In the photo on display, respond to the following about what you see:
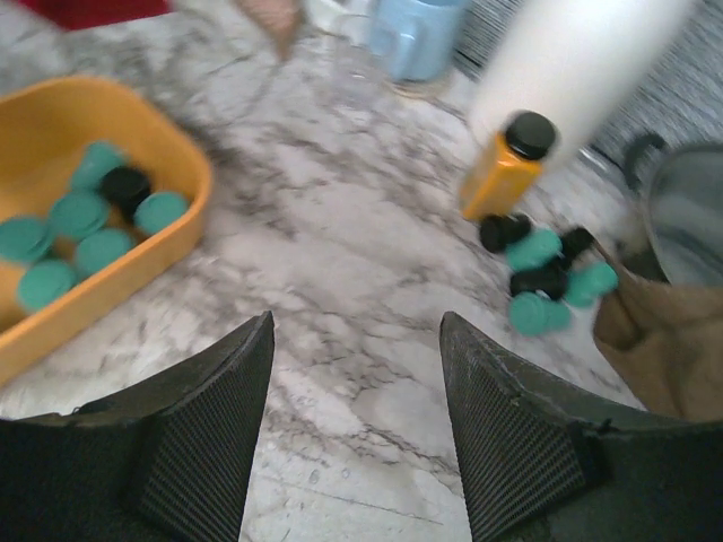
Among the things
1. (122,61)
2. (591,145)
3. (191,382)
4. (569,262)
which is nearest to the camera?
(191,382)

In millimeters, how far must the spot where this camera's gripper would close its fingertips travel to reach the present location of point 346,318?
212

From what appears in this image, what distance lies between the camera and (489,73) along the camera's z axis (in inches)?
17.90

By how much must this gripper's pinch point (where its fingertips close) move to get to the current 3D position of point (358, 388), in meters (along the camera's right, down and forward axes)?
(0.002, 0.070, 0.187)

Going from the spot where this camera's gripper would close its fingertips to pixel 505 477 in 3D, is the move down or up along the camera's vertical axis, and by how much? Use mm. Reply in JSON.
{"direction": "down", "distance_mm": 20}

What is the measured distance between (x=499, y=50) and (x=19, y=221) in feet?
1.433

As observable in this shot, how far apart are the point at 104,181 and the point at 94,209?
2.4cm

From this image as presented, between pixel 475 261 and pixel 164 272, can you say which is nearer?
pixel 164 272

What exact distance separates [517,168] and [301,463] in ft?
0.923

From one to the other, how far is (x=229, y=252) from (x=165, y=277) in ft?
0.174

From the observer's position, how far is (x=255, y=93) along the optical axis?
45.1cm

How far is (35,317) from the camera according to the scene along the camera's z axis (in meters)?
0.248

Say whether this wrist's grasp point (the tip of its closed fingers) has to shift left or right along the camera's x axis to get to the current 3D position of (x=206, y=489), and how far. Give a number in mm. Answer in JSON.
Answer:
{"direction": "left", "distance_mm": 25}

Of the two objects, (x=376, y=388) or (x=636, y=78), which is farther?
(x=636, y=78)

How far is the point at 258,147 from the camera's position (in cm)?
42.1

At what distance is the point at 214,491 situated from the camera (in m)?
0.089

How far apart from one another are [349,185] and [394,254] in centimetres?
8.2

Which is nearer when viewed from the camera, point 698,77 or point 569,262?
point 569,262

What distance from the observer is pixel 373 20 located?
47.6cm

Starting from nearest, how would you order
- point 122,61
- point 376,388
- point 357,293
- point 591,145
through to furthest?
point 376,388 < point 357,293 < point 122,61 < point 591,145

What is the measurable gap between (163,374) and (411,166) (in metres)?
0.390

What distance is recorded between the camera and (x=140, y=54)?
0.443 m

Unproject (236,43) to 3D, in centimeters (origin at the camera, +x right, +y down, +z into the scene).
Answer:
(-13.8, -25.0, 47.9)

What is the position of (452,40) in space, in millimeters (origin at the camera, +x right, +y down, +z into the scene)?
(94, -248, 468)

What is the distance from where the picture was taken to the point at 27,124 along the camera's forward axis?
1.080 feet

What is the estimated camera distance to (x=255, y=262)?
0.366 m

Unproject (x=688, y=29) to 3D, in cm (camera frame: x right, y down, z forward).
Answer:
(32.5, -24.4, 43.9)
